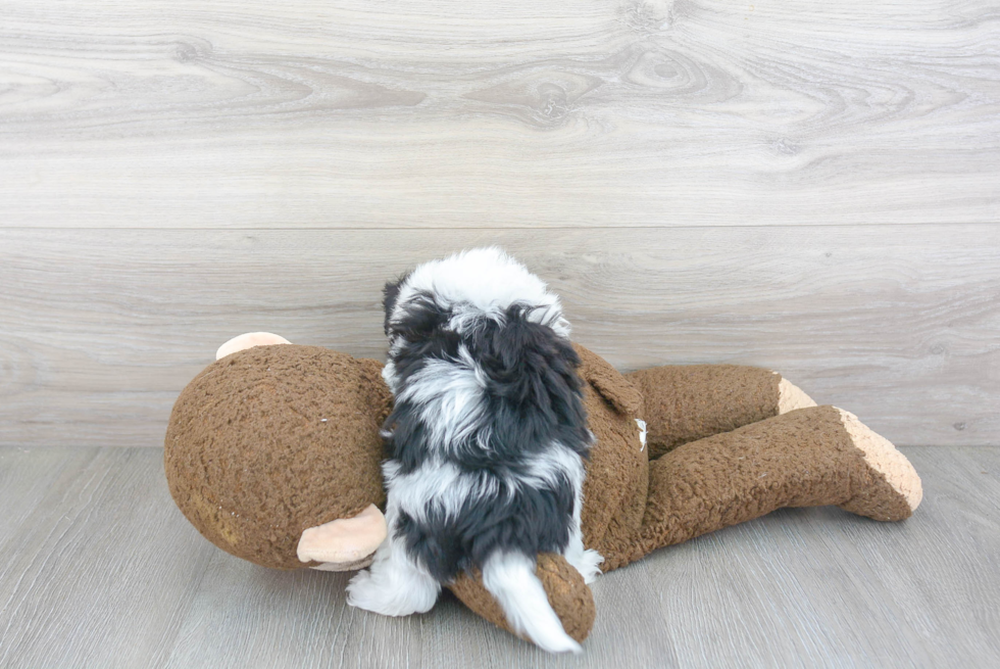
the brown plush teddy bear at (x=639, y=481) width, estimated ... 24.9 centimeters
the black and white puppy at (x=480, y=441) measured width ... 15.8 centimeters
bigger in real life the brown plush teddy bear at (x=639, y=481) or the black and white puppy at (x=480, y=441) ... the brown plush teddy bear
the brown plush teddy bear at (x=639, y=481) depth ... 81.7 centimeters
